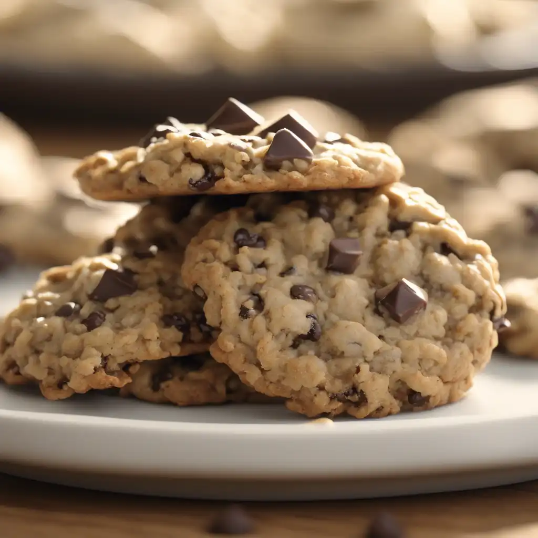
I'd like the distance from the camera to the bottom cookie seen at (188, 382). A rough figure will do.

32 centimeters

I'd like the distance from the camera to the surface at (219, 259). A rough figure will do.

31 centimeters

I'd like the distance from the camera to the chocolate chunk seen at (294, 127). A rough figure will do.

32 centimeters

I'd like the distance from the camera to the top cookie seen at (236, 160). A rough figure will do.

31 centimeters

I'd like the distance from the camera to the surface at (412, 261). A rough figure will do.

32 centimeters

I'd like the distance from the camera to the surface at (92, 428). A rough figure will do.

27 centimeters

